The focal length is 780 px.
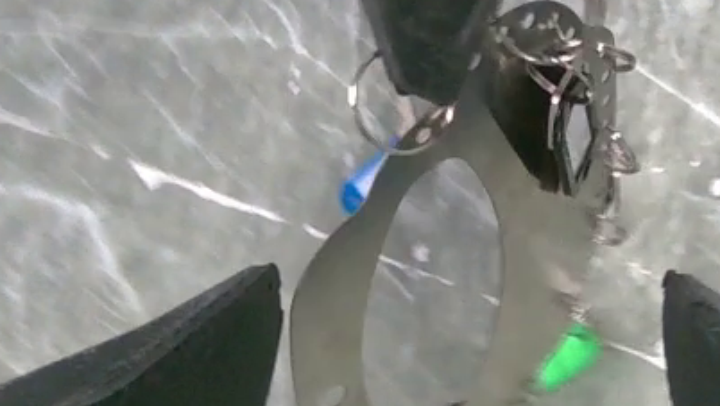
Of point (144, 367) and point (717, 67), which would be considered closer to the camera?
point (144, 367)

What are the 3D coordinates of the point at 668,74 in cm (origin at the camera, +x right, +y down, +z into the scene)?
(15.0, -6.3, 35.7)

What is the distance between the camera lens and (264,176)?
0.42m

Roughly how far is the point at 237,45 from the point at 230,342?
13.77 inches

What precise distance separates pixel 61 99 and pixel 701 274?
373 millimetres

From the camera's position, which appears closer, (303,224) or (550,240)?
(550,240)

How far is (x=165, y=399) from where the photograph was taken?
104 mm

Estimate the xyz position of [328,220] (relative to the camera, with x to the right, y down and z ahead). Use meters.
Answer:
(-0.014, 0.009, 0.398)

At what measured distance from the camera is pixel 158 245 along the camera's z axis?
0.43m

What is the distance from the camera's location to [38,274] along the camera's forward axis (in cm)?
45.0

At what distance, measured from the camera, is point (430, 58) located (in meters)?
0.16

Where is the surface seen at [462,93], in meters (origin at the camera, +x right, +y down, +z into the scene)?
(0.023, -0.024, 0.169)

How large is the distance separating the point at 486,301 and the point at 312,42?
7.04 inches

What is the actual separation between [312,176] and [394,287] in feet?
0.25

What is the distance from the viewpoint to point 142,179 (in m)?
0.45

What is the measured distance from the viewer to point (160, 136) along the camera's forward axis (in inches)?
17.83

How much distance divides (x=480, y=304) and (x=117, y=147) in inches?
9.04

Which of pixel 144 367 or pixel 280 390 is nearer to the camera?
pixel 144 367

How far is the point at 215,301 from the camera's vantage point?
0.13 metres

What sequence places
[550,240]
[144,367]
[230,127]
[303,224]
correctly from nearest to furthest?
[144,367], [550,240], [303,224], [230,127]

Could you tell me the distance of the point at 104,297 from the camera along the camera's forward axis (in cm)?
43.0

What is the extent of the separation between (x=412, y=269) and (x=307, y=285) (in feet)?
0.67

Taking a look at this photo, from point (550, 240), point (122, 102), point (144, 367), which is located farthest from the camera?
point (122, 102)
